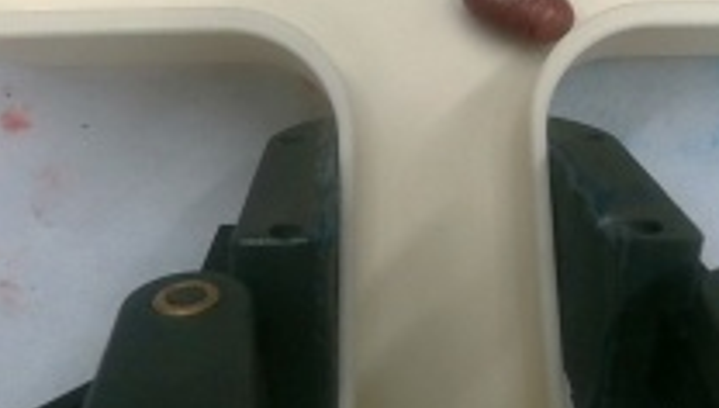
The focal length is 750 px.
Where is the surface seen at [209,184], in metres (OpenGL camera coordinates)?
(-0.022, 0.003, -0.112)

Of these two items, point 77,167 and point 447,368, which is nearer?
point 447,368

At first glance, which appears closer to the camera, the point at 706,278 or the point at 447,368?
the point at 706,278

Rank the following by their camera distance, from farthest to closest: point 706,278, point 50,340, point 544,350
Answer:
point 50,340
point 544,350
point 706,278

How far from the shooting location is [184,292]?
0.207ft

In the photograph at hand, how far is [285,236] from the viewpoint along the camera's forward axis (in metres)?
0.066

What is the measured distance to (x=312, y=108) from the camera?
0.342 ft

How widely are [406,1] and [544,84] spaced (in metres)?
0.025

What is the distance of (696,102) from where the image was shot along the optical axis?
0.356ft

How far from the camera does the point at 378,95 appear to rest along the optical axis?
0.331 feet

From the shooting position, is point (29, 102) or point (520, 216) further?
point (29, 102)

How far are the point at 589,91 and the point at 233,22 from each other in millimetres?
50

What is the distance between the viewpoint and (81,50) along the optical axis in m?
0.092

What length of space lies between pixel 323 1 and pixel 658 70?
0.049 meters

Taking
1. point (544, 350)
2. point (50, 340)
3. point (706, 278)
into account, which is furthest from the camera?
point (50, 340)

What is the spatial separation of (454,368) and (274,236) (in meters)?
0.038

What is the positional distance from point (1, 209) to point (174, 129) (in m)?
0.028

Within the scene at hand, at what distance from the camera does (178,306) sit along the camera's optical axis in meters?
0.061

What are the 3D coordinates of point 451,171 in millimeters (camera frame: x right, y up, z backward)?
(12, 4, -97)

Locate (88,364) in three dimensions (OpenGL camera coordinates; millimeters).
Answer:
(-39, -23, -110)

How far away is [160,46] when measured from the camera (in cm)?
9.2

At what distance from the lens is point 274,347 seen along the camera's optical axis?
0.067 m

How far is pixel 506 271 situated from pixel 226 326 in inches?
1.82
